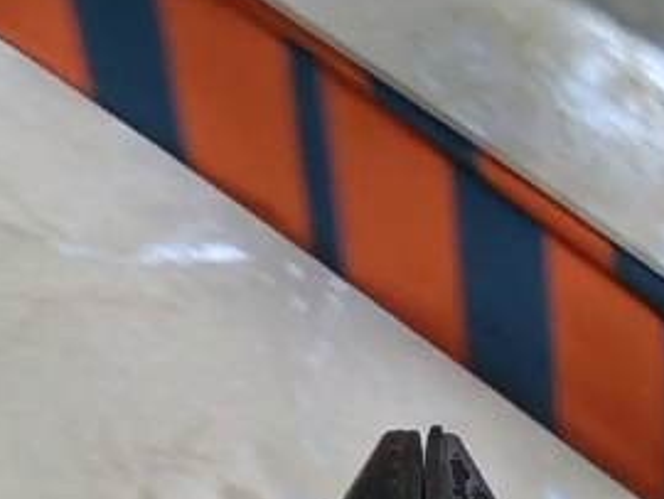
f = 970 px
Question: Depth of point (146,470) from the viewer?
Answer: 0.241 metres

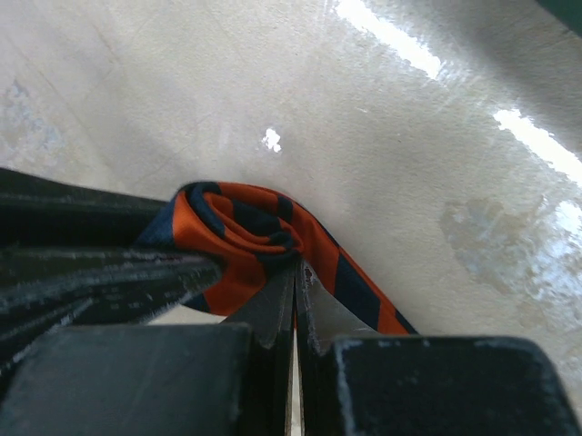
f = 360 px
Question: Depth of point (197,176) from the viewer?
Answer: 0.175 metres

